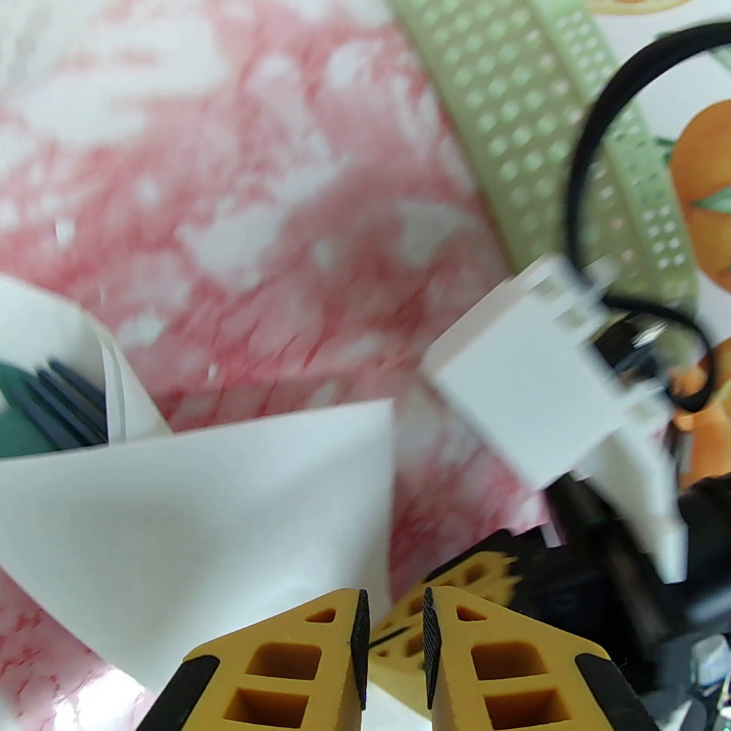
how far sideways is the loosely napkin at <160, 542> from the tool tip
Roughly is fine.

Compared with the fingertips, the loosely napkin at <160, 542> sits off to the side by 55 millimetres left.

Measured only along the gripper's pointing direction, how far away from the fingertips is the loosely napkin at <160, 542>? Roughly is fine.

Measured along the approach axis, the fingertips are short of the loosely napkin at <160, 542> by 17 millimetres.

